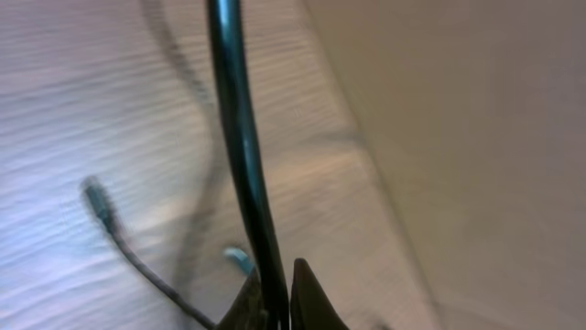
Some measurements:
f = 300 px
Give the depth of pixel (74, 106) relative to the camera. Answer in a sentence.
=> The camera sees pixel (74, 106) at a depth of 21.8 centimeters.
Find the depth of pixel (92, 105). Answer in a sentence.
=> Pixel (92, 105) appears at a camera distance of 22.3 centimeters.
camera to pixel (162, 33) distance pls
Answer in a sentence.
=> From where the picture was taken, pixel (162, 33) is about 25.5 centimeters away.
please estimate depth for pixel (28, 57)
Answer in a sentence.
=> The estimated depth of pixel (28, 57) from the camera is 21.0 centimeters.
